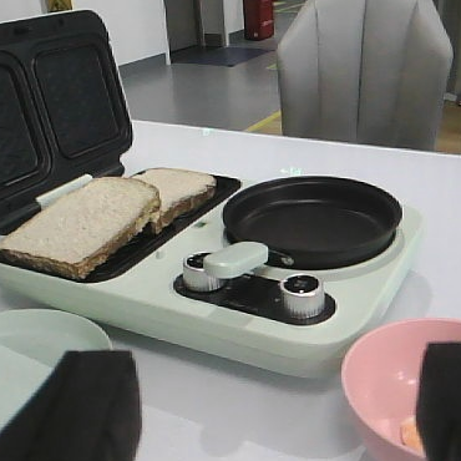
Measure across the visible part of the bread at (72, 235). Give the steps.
Real size ≈ 13.4 cm
Edges: (31, 267), (144, 183)
Apparent size = √((144 − 31)² + (267 − 183)²) = 141 px
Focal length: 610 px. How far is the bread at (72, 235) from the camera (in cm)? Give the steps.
Depth = focal length × real size / apparent size = 610 × 13.4 / 141 = 58.0 cm
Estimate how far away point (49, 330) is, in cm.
52.4
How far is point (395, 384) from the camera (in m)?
0.419
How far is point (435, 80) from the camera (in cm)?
167.0
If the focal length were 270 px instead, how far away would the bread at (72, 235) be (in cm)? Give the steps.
Depth = focal length × real size / apparent size = 270 × 13.4 / 141 = 25.7 cm
